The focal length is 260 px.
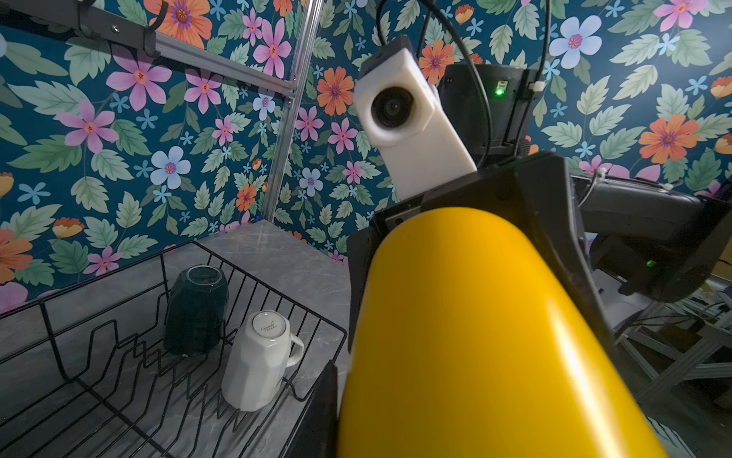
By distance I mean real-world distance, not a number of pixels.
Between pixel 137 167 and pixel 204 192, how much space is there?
169 millimetres

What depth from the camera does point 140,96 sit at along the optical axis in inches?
17.40

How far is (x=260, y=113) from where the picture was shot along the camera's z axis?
703mm

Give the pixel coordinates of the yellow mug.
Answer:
(475, 337)

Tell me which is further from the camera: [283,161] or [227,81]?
[283,161]

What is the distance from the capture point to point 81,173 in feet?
1.355

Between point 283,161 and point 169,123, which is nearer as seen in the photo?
point 169,123

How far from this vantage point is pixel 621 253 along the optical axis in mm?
342

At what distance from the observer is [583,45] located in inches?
21.86

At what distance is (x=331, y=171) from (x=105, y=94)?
0.536 meters

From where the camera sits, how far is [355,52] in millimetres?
715

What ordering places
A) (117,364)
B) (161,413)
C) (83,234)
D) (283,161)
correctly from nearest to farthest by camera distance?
1. (161,413)
2. (117,364)
3. (83,234)
4. (283,161)

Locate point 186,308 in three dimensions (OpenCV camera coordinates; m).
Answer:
(-0.237, 0.103, 0.361)

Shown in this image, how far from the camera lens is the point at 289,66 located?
2.318 feet

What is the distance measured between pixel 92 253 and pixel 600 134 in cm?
108.7

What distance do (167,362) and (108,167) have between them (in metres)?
0.328

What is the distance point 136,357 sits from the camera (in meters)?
0.383

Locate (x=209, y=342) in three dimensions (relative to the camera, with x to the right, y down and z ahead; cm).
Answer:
(-22.7, 16.5, 40.3)
